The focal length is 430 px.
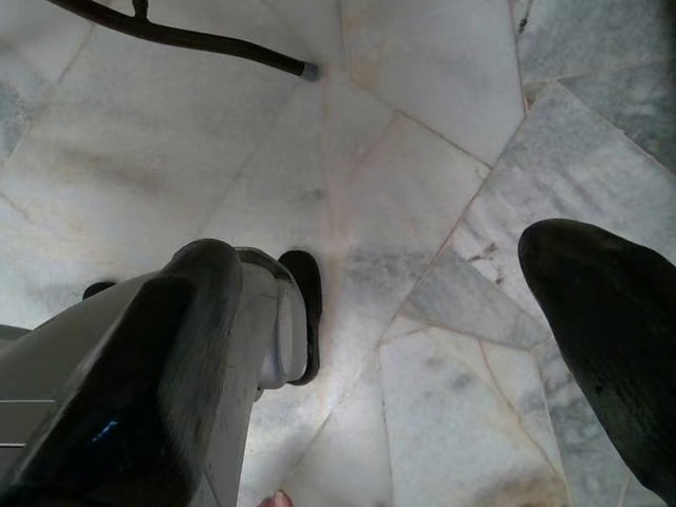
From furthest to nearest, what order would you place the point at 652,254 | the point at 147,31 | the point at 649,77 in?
1. the point at 649,77
2. the point at 147,31
3. the point at 652,254

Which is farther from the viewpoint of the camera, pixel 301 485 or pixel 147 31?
pixel 301 485

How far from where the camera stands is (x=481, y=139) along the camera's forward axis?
63.2 centimetres

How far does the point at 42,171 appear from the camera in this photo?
0.652 meters

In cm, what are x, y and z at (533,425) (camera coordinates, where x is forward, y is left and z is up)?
(63.0, -29.0, -26.3)

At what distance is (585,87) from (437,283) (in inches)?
14.46

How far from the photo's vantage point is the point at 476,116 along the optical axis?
63.2 cm

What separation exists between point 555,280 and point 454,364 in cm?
58.5

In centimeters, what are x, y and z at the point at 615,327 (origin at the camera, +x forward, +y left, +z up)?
(6.9, -4.5, -1.3)

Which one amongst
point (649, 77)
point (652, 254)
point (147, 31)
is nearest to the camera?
point (652, 254)

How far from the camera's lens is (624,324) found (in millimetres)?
67

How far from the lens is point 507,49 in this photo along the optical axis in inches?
24.86

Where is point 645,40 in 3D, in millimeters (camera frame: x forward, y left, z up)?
(628, -454, 309)

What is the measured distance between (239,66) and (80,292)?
0.421 meters

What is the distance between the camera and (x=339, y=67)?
63.2 centimetres

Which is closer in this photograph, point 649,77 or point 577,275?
point 577,275

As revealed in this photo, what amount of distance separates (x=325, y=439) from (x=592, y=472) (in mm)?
399

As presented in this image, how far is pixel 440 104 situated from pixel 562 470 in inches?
22.69

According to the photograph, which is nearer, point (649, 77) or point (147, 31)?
point (147, 31)

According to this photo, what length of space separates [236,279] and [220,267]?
0.42 inches

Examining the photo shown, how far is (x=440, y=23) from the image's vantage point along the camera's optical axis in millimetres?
631

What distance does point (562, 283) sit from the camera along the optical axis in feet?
0.275

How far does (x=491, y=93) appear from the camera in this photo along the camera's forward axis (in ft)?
2.072
